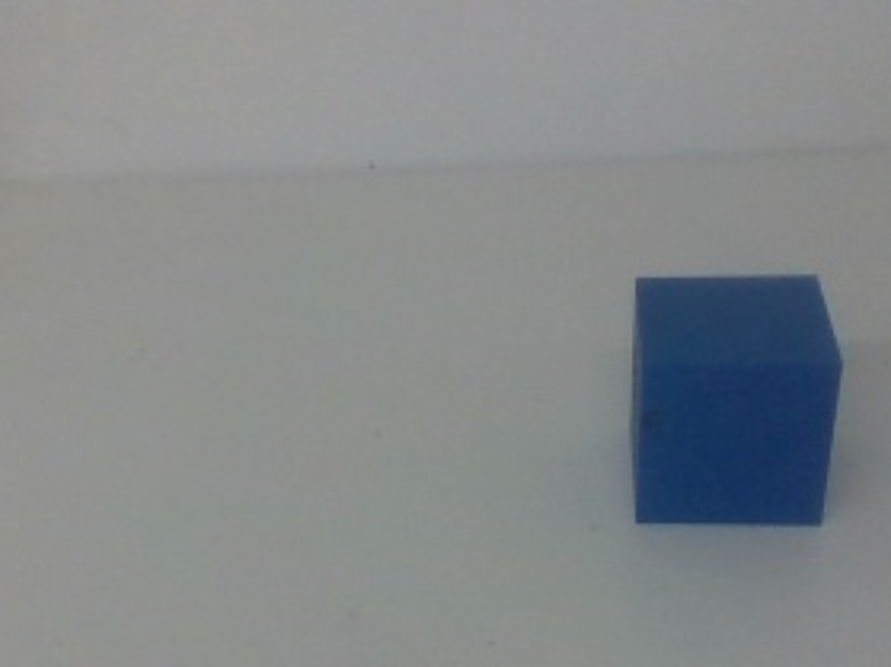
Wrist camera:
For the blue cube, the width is 1.9 inches.
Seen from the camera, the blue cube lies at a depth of 13.9 inches.
